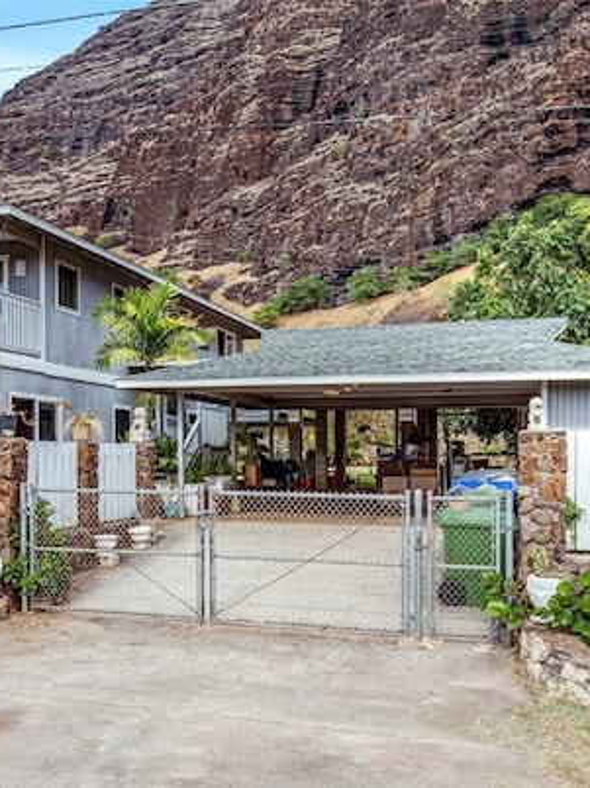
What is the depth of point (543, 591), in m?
7.41
